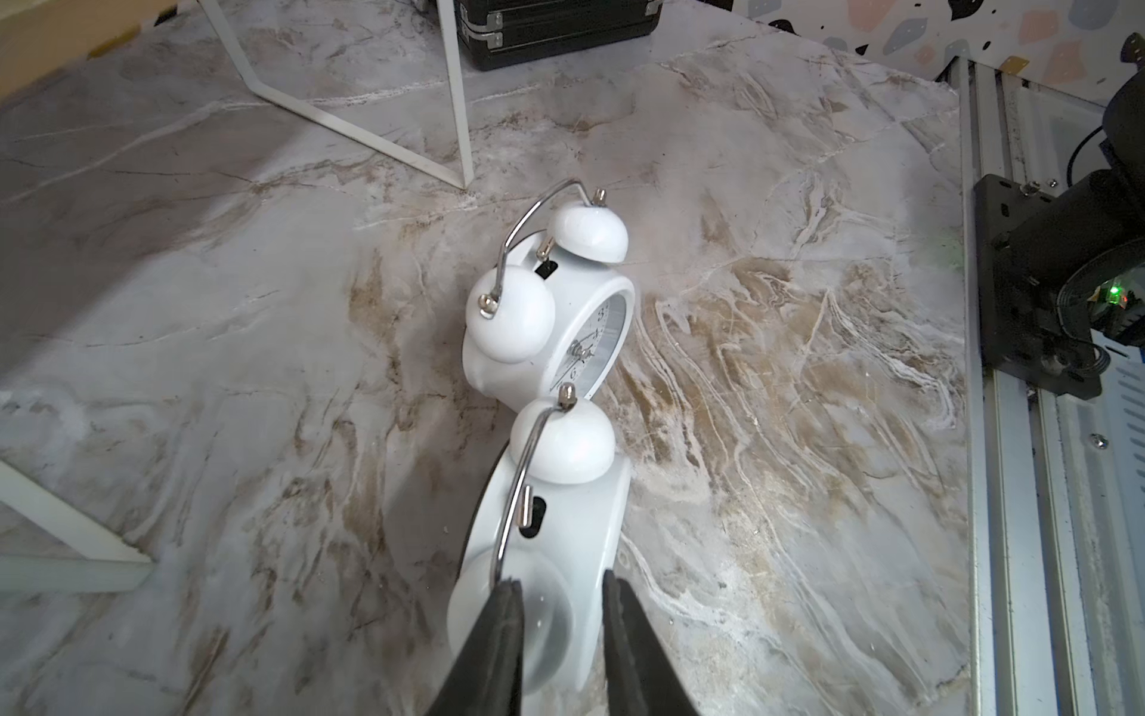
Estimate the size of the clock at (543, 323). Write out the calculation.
Real size ≈ 9.0 cm
Opposite edges: (499, 400), (611, 210)
Size in the image = √((611 - 499)² + (400 - 210)²) = 221 px
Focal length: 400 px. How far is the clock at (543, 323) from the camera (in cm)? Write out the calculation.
Distance from the camera = focal length × real size / size in the image = 400 × 9.0 / 221 = 16.3 cm
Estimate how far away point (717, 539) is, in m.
0.213
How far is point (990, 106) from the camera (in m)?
0.417
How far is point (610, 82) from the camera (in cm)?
37.8
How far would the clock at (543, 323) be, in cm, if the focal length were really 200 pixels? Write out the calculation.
Distance from the camera = focal length × real size / size in the image = 200 × 9.0 / 221 = 8.1 cm
